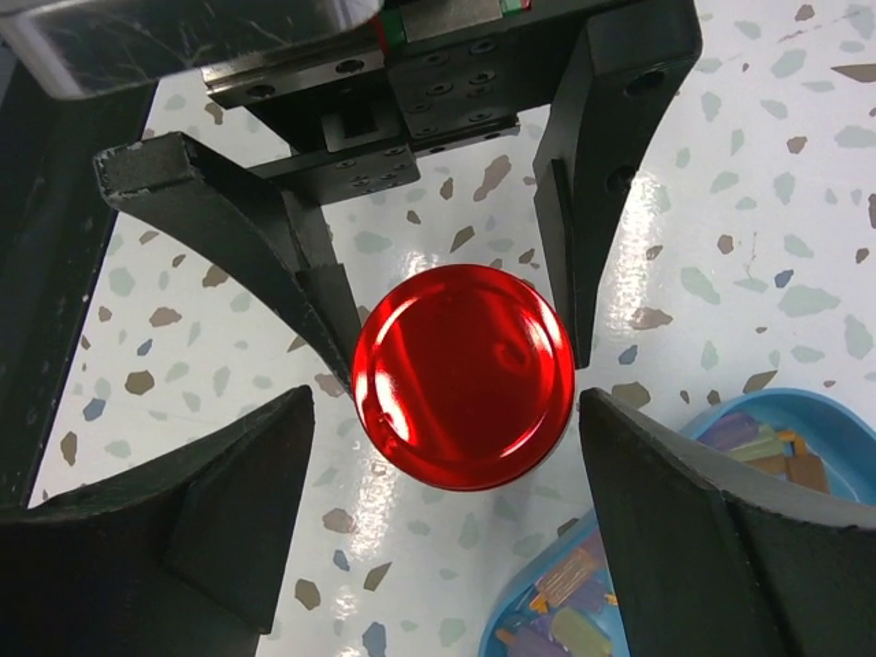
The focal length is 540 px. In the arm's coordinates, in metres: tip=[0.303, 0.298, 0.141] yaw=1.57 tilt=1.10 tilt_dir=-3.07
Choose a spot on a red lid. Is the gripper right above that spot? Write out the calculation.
Red lid: at (463, 366)
Going straight down, the gripper lands at: (443, 401)
Offset right in the image ≈ 0.005 m
Offset up in the image ≈ 0.009 m
Image right, in the arm's axes = (cos(yaw), sin(yaw)) = (cos(1.57), sin(1.57)) = (0.001, 1.000)
Image up, in the arm's axes = (-sin(yaw), cos(yaw)) = (-1.000, 0.001)
Move = offset right × image right + offset up × image up = 0.005 × (0.001, 1.000) + 0.009 × (-1.000, 0.001) = (-0.009, 0.005) m
New position = tip + move = (0.303, 0.298) + (-0.009, 0.005) = (0.294, 0.303) m
Length of the move = √((-0.009)² + 0.005²) = 0.010 m
Lined up (within 0.02 m)? 0.010 < 0.02, so yes
